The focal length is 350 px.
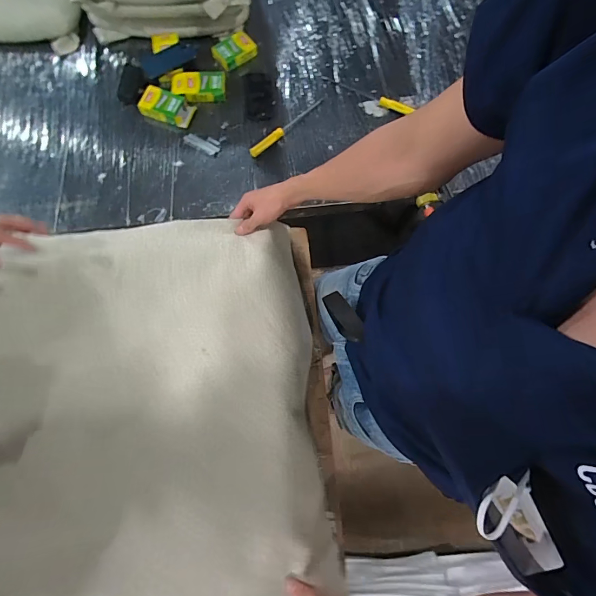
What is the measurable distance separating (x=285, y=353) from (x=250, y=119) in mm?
776

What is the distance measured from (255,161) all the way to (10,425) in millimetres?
820

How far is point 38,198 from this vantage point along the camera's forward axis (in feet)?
3.192

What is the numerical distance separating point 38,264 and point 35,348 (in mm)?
141

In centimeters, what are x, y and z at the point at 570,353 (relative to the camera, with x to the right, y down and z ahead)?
(13.3, 2.7, 17.1)

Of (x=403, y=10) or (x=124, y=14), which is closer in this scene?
(x=124, y=14)

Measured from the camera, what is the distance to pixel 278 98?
1069 mm

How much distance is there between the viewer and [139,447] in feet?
1.800

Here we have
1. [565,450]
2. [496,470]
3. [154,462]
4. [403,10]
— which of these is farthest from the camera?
[403,10]

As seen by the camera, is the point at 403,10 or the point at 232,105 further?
the point at 403,10

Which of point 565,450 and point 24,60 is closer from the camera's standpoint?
point 565,450

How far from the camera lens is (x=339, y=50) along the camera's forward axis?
44.13 inches

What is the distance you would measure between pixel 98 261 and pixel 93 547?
0.431 metres

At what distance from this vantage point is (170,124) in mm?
1027

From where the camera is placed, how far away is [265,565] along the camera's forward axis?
49.9cm

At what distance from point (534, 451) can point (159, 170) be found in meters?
1.062

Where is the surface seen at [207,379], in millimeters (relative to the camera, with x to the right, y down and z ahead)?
(-149, 135, 579)

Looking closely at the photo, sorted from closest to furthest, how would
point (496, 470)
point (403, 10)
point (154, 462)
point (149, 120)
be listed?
point (496, 470) → point (154, 462) → point (149, 120) → point (403, 10)

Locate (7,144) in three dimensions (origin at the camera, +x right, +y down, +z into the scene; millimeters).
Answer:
(-846, -446, 1020)

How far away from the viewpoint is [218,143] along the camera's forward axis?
100.7 centimetres

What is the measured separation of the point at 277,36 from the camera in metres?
1.138

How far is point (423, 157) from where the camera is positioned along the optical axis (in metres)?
0.358

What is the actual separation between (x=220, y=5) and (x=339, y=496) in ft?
5.206
